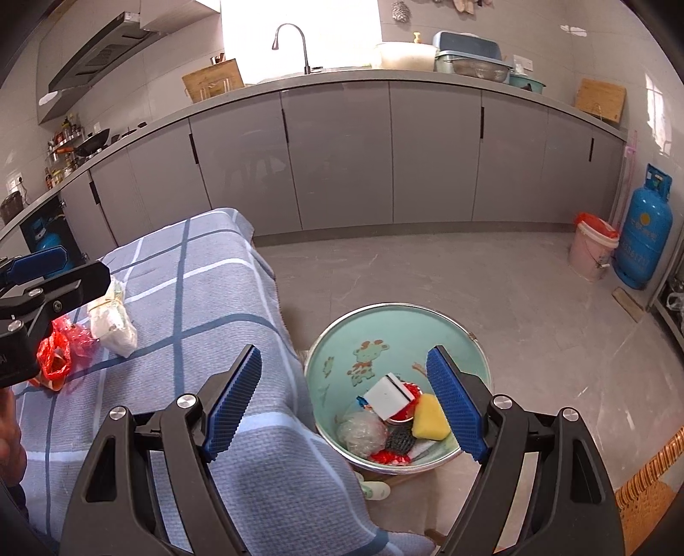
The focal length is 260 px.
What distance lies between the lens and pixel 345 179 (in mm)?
1067

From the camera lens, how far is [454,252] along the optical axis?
1.126 meters

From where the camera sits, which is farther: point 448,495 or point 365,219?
point 365,219

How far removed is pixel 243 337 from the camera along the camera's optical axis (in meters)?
0.205

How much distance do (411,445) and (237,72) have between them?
172.0cm

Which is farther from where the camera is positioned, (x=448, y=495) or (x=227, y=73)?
(x=227, y=73)

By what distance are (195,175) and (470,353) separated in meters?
1.246

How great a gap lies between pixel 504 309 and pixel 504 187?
629 millimetres

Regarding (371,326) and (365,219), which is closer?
(371,326)

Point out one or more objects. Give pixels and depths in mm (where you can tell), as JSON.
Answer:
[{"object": "white foam block", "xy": [389, 400], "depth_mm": 343}, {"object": "red plastic bag", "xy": [53, 355]}, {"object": "pale marbled floor", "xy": [491, 290], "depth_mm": 919}, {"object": "pink bucket", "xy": [594, 245]}, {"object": "blue gas cylinder", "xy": [645, 230]}, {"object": "clear crumpled bag", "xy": [361, 432]}]

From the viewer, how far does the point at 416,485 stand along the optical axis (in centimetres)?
44.2

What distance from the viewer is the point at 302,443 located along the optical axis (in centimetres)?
15.1

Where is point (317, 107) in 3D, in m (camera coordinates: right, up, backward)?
(-0.097, 0.675, -0.867)

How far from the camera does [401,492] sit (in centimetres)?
43.3

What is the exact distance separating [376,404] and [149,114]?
82.90 inches

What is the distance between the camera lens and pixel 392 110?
87.1 centimetres

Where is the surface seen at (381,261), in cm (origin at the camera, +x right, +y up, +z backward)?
(16.6, 8.6, -112.4)

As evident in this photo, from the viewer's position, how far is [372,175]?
3.449 ft
